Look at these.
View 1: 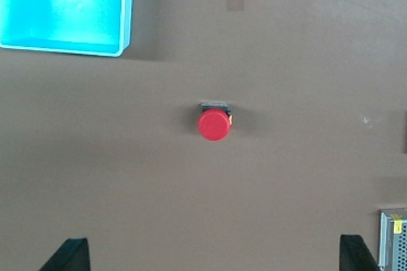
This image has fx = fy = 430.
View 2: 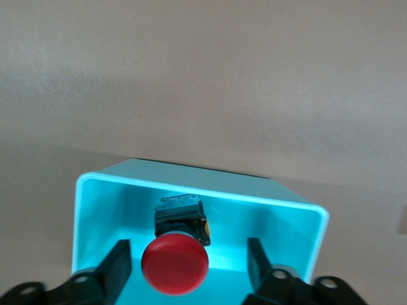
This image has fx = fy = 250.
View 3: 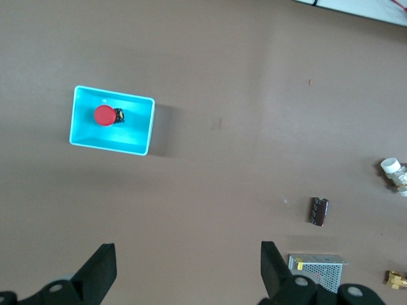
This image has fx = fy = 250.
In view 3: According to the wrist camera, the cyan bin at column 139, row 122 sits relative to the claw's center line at 10.1 centimetres up.
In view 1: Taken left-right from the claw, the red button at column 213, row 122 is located 2.7 centimetres left.
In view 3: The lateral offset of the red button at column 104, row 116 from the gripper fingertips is 17.6 centimetres left.
